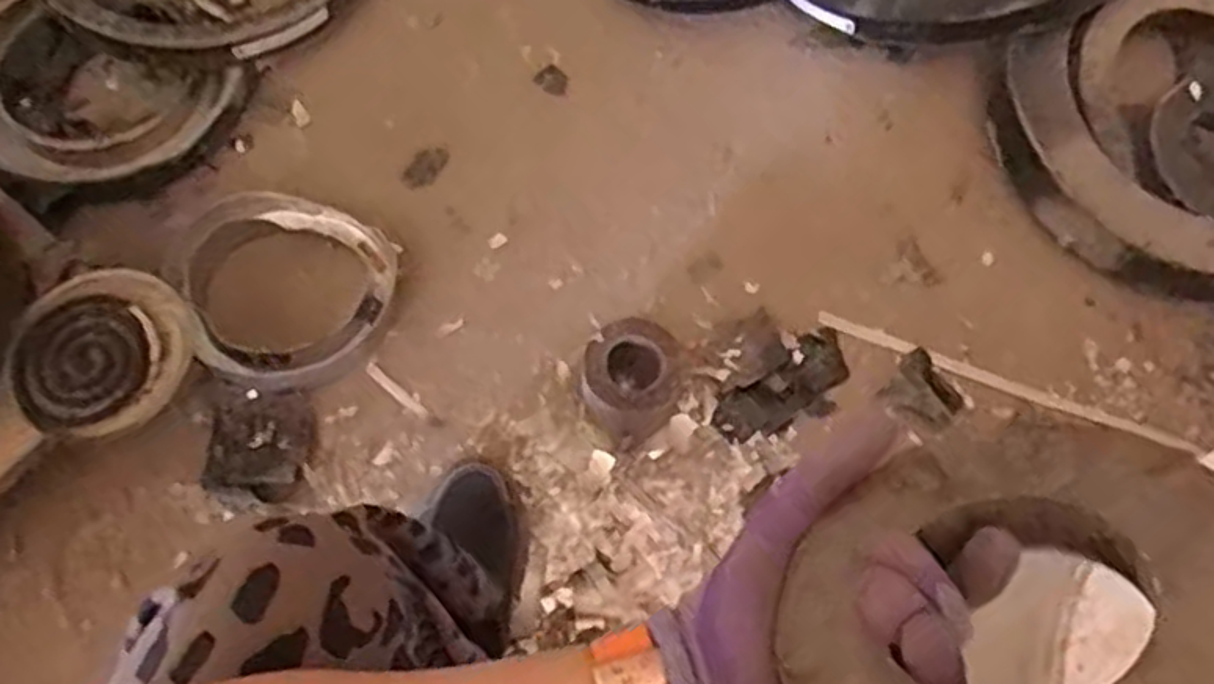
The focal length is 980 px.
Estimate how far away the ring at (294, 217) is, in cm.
90.6
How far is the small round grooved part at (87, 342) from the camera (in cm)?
76.6
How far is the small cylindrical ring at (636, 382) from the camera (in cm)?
85.1
